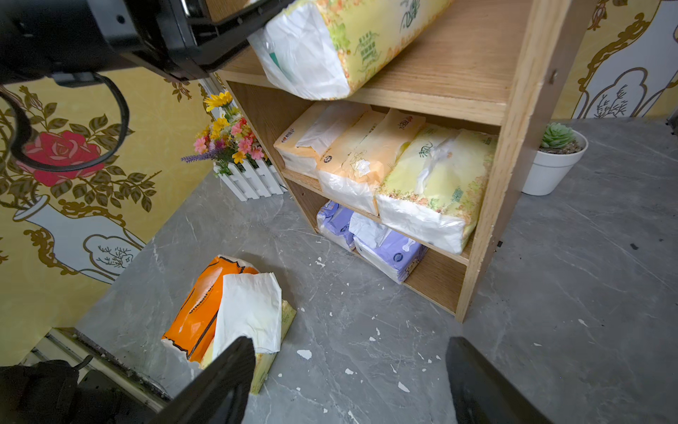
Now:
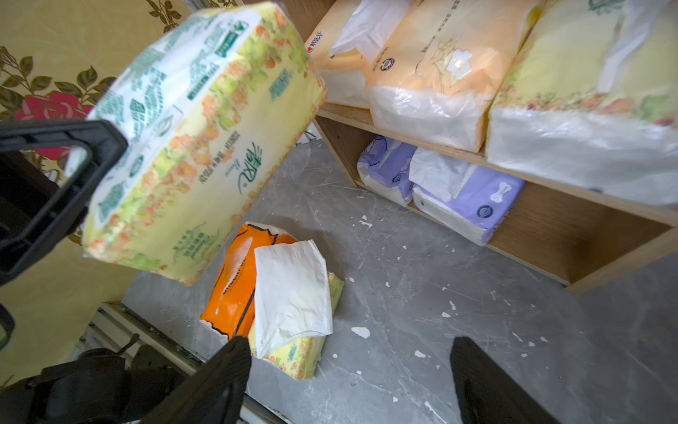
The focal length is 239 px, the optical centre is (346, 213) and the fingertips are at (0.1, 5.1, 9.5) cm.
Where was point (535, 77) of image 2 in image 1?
[394, 181]
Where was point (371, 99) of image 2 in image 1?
[318, 177]
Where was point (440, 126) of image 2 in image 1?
[354, 198]
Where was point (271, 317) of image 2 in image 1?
[229, 334]
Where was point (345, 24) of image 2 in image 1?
[308, 129]
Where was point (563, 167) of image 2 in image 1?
[412, 229]
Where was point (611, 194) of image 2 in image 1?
[436, 246]
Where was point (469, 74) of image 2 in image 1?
[369, 173]
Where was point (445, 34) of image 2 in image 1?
[359, 149]
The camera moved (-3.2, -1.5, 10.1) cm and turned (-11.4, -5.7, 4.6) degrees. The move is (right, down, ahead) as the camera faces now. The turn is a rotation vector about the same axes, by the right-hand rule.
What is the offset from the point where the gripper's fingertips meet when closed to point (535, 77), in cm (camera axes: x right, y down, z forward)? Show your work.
Same point in image 1: (394, 181)
Lens distortion: small
Corrected for the turn = (394, 181) rotated by (11.4, 5.7, -4.6) degrees = (418, 124)
Shift in x = 418 - 535 = -117 px
Pixels from centre = 418 - 346 = 72 px
Depth = (focal length * move right - pixels from centre * move ahead) / shift = (239 * (-3.2) - 72 * 10.1) / (-117) = (-764.8 - 727.2) / (-117) = -1492 / (-117) = 12.8 cm
Right of the camera ≈ 10.2 cm
Down from the camera ≈ -6.9 cm
Offset = (right, down, depth) - fingertips = (10.2, -6.9, 12.8) - (0.1, 5.1, 9.5) = (10.1, -12.0, 3.3) cm
Between the fingers? no
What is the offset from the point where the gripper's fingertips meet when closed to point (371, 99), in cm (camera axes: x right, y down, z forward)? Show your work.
Same point in image 1: (318, 177)
Lens distortion: small
Corrected for the turn = (318, 177) rotated by (11.4, 5.7, -4.6) degrees = (336, 128)
Shift in x = 336 - 371 = -35 px
Pixels from centre = 336 - 346 = -10 px
Depth = (focal length * move right - pixels from centre * move ahead) / shift = (239 * (-3.2) - (-10) * 10.1) / (-35) = (-764.8 - (-101)) / (-35) = -663.8 / (-35) = 19.0 cm
Right of the camera ≈ 2.0 cm
Down from the camera ≈ -8.4 cm
Offset = (right, down, depth) - fingertips = (2.0, -8.4, 19.0) - (0.1, 5.1, 9.5) = (1.9, -13.5, 9.5) cm
Between the fingers? no
